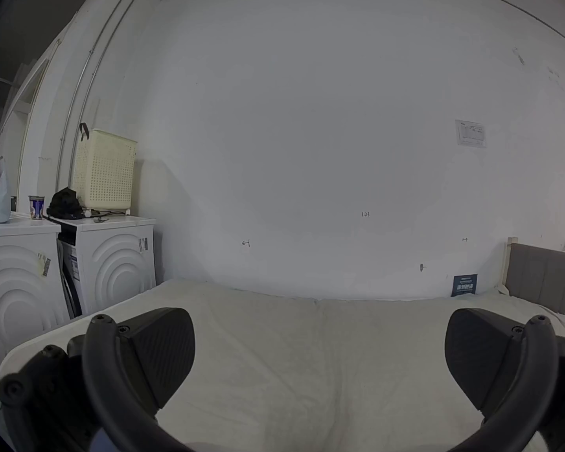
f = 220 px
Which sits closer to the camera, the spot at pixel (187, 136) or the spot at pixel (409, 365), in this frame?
spot at pixel (409, 365)
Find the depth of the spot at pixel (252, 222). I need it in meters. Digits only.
1.250
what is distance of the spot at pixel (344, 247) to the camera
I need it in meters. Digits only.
1.145
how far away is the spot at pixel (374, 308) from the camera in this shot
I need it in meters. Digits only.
0.976
